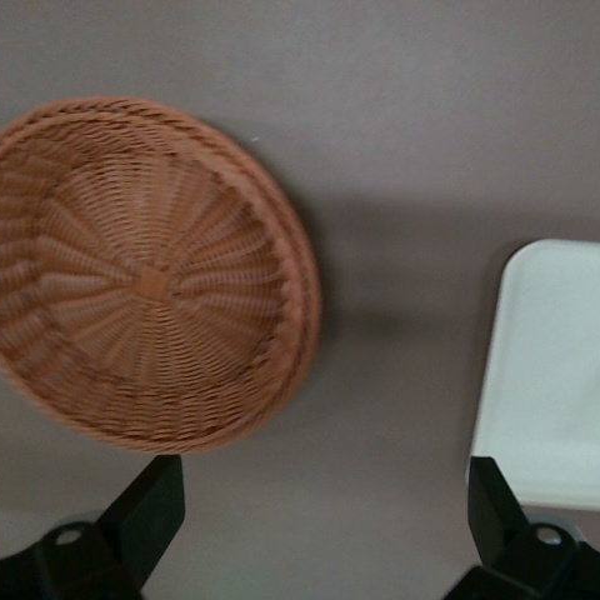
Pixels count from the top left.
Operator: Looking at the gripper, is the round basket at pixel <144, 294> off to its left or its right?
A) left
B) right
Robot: A) left
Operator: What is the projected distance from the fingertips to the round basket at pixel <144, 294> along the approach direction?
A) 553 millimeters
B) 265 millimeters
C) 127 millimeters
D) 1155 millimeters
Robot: B) 265 millimeters
